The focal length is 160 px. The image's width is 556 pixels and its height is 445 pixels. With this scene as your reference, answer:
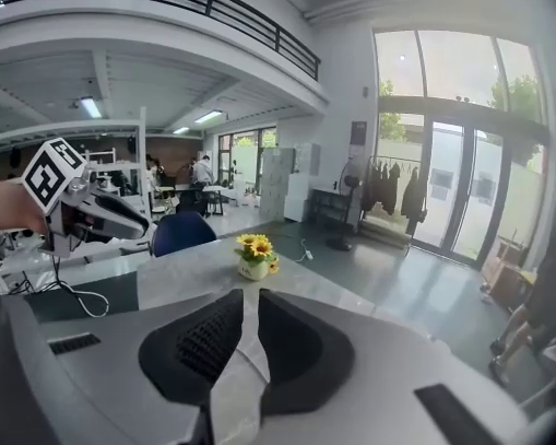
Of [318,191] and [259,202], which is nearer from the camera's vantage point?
[318,191]

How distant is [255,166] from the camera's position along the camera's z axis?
5033mm

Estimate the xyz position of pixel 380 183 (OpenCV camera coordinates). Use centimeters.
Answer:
(191.0, -68.4, 279.9)

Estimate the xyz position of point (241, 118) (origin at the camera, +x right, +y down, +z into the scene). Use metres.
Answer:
(-1.061, -3.268, 4.481)

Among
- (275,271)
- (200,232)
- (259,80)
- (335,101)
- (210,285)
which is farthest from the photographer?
(335,101)

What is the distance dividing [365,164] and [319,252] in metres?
1.953

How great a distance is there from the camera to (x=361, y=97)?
8.711ft

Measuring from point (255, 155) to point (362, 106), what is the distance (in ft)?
10.873

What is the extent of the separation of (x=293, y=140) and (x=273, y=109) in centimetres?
103.5

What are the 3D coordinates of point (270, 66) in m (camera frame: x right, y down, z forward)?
(-0.029, -2.262, 1.800)

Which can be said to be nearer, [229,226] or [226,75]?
[226,75]

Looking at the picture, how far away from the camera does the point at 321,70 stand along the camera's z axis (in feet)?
9.398

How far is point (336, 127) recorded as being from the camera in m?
3.132

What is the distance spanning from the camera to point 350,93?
274.0 centimetres

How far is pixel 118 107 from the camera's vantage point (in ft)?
7.139

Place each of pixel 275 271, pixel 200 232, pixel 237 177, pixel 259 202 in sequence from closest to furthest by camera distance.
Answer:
pixel 275 271 < pixel 200 232 < pixel 259 202 < pixel 237 177

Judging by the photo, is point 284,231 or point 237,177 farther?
point 237,177

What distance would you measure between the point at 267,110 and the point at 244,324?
4.754 metres

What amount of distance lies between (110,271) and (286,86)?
12.201 feet

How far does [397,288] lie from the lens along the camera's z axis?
1.848 m

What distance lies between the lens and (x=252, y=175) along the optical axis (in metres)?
5.163

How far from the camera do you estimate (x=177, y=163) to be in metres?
4.787

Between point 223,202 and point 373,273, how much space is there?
4.737 meters
